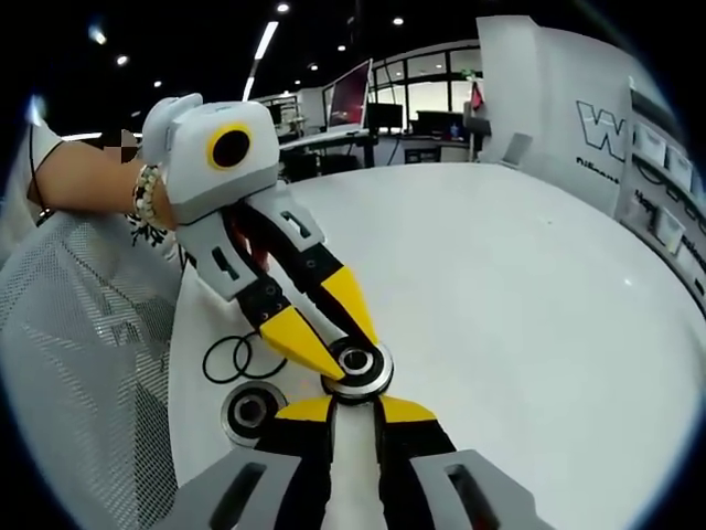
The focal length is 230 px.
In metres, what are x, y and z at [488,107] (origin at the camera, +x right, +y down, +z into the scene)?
(1.255, -1.654, 1.489)

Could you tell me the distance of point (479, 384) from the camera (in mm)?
126

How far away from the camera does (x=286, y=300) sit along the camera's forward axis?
0.383 feet

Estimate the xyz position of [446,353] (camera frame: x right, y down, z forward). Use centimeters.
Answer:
(6.2, 5.0, 14.8)

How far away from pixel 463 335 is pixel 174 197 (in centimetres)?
20.6

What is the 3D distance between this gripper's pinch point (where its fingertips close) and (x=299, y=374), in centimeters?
4.4

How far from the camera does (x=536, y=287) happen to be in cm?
19.3

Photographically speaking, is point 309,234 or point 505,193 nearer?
point 309,234

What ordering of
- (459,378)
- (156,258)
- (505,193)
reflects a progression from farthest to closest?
1. (505,193)
2. (156,258)
3. (459,378)

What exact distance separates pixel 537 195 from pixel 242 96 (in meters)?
5.335

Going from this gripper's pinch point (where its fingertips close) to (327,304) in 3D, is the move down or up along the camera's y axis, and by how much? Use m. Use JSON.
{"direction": "up", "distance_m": 0.048}

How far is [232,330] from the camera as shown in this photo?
0.174 m

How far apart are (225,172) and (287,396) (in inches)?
5.38

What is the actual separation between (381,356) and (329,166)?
8.608 feet

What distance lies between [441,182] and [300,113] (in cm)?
502.9

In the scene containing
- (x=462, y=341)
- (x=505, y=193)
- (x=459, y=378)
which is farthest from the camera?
(x=505, y=193)

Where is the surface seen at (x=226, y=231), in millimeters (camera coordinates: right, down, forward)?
(-78, -30, 123)

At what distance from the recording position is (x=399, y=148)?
1733 mm

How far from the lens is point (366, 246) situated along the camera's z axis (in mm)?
264

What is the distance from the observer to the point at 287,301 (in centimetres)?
11.6

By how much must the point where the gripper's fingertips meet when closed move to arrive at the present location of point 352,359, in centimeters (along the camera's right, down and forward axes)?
(-0.6, -1.7, 0.3)

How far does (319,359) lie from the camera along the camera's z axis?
11.1cm

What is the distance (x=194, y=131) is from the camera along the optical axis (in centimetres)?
7.7

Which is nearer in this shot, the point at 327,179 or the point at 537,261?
the point at 537,261

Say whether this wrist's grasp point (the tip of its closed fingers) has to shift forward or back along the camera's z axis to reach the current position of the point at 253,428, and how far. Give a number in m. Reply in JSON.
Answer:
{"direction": "back", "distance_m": 0.031}

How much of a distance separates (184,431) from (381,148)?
206.6 cm

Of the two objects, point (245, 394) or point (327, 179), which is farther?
point (327, 179)
